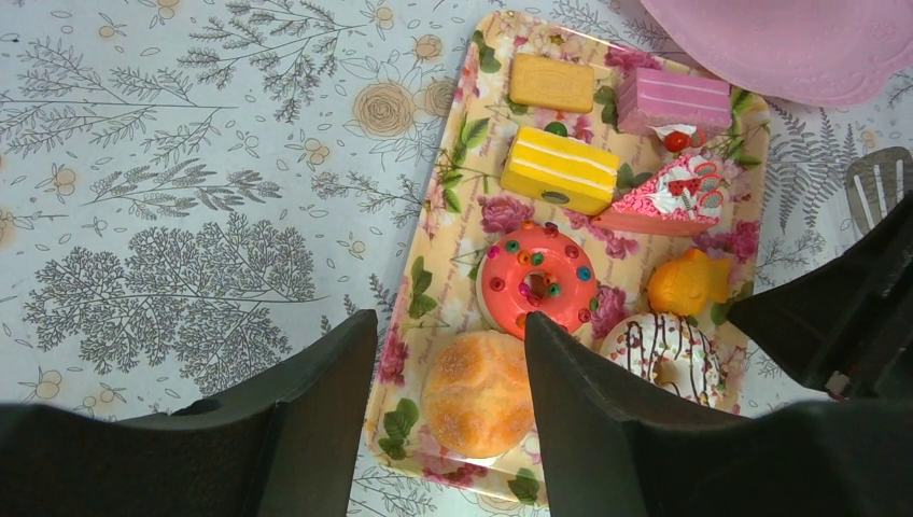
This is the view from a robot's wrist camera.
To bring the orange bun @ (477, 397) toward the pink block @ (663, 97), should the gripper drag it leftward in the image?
no
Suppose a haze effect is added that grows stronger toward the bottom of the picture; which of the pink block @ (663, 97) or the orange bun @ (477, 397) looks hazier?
the orange bun
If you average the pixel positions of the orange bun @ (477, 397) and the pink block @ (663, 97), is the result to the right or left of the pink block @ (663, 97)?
left
